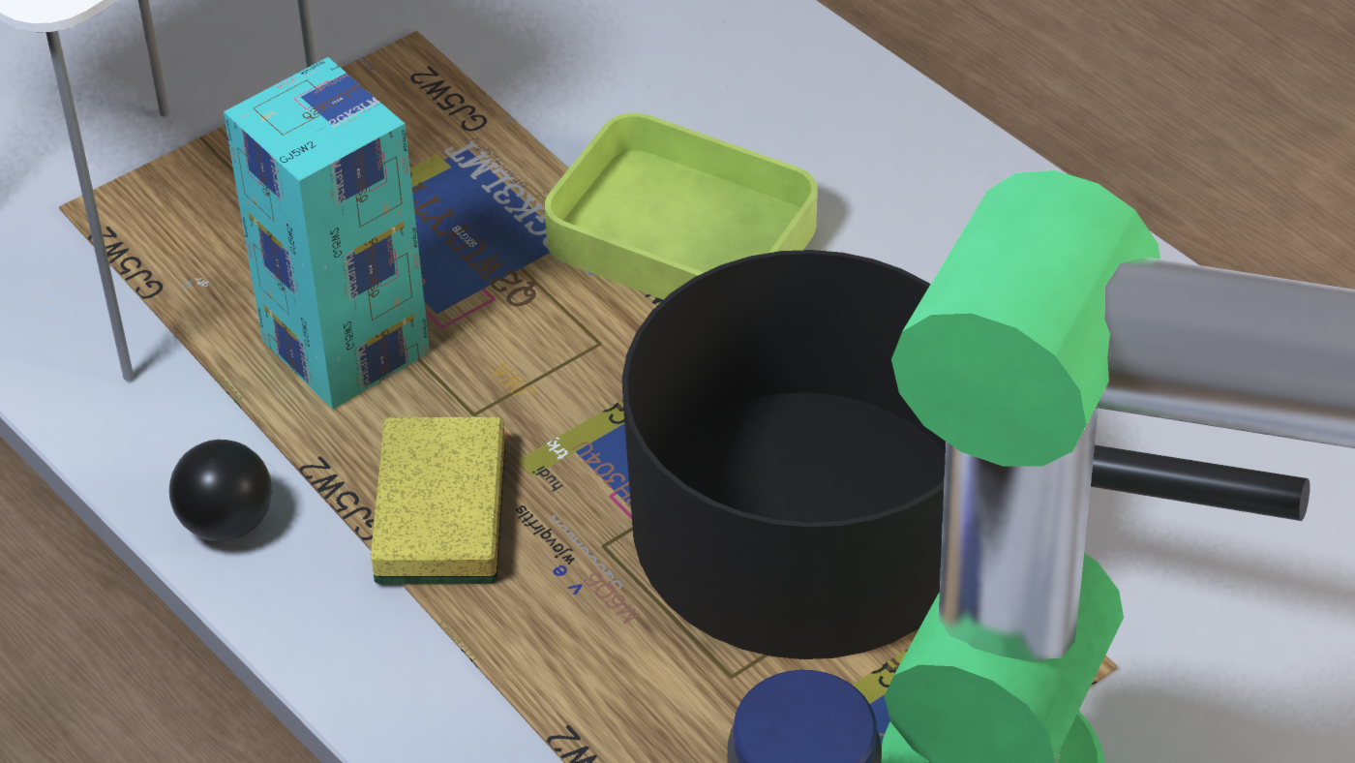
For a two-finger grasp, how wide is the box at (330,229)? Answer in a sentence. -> I'd estimate 0.10 m.
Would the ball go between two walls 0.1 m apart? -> yes
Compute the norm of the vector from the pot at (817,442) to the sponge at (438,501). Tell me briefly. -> Somewhere around 0.22 m.
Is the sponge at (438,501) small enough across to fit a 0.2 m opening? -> yes
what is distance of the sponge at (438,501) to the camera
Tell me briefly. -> Roughly 1.60 m.
